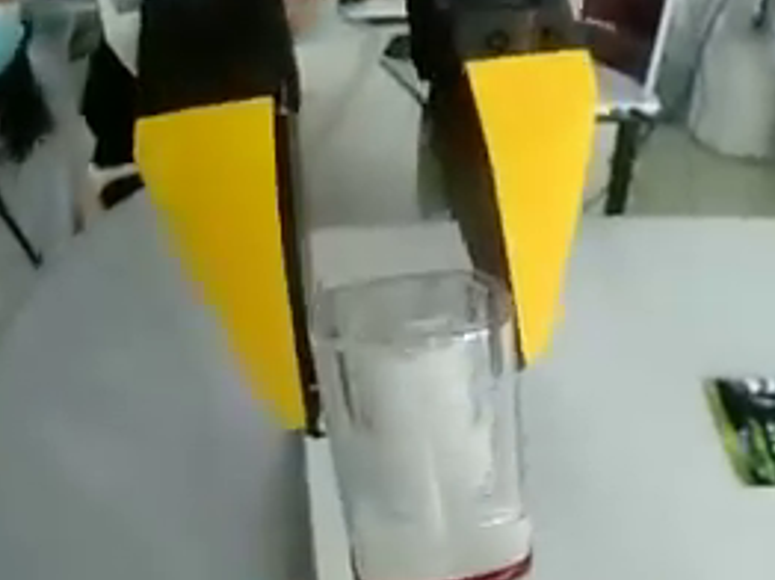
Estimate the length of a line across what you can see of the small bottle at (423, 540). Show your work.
Real span ≈ 2.6 cm
Endpoints: (352, 548), (528, 529)
Apparent span = √((528 − 352)² + (548 − 529)²) = 177 px
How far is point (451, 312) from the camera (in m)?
0.085
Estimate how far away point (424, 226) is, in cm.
66.3
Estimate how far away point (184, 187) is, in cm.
8.0
